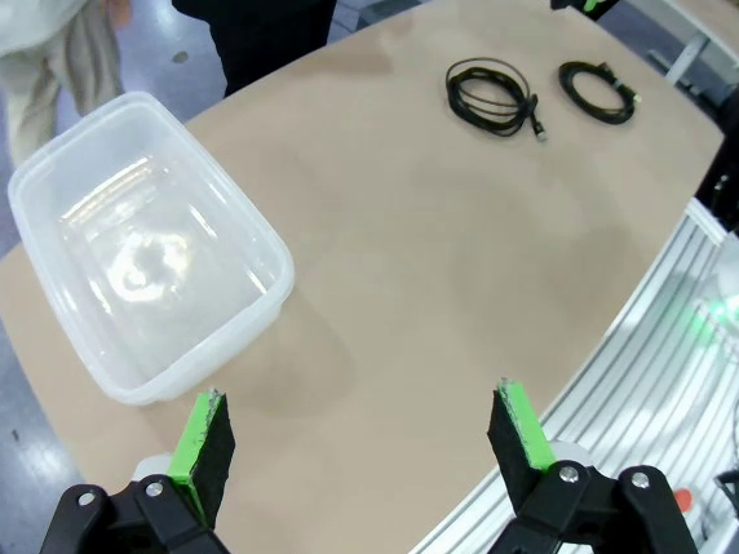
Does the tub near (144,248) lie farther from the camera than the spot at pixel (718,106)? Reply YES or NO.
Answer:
NO
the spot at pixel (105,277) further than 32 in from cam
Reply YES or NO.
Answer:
NO
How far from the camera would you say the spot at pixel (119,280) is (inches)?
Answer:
19.5 in.
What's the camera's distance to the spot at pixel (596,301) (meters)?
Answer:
It's about 0.557 m away.
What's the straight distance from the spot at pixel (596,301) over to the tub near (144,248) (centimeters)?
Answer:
Roughly 56.6 cm in a straight line.
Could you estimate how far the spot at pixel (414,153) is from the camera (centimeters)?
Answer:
It's roughly 62.2 cm from the lens.
